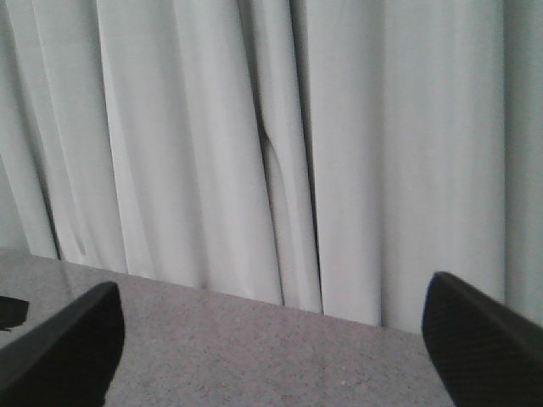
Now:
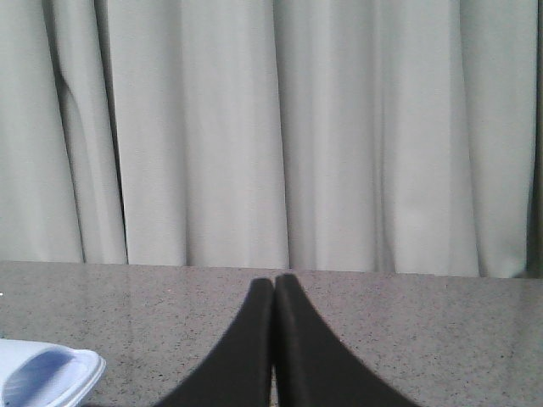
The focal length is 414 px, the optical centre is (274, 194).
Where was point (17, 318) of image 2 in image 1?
[234, 377]
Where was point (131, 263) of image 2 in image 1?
[325, 313]
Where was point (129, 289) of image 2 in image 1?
[327, 354]
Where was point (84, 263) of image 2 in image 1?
[283, 306]
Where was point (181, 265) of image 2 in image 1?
[376, 325]
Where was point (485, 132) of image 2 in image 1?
out of view
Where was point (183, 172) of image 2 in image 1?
[380, 230]
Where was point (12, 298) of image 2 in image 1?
[228, 348]
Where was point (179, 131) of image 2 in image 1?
[377, 189]
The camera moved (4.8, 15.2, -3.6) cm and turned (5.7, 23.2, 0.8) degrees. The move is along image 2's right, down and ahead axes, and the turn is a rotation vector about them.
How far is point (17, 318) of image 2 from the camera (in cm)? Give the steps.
Match in image 1: (234, 377)
Lens distortion: small
With the camera's turn undone = (234, 377) rotated by (-5.7, -23.2, -0.8) degrees = (43, 461)
Parallax in y = 461 - 318 = 143 px
Pixels from centre = 461 - 194 = 267 px
Depth = (focal length · move down - pixels from centre · move ahead) / parallax = (414 · 15.2 - 267 · (-3.6)) / 143 = (6292.8 - (-961.2)) / 143 = 7254 / 143 = 50.7 cm
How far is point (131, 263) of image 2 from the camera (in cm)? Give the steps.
Match in image 1: (325, 313)
Lens distortion: small
With the camera's turn undone = (325, 313) rotated by (-5.7, -23.2, -0.8) degrees = (155, 365)
Parallax in y = 365 - 263 = 102 px
Pixels from centre = 365 - 194 = 171 px
Depth = (focal length · move down - pixels from centre · move ahead) / parallax = (414 · 15.2 - 171 · (-3.6)) / 102 = (6292.8 - (-615.6)) / 102 = 6908.4 / 102 = 67.7 cm
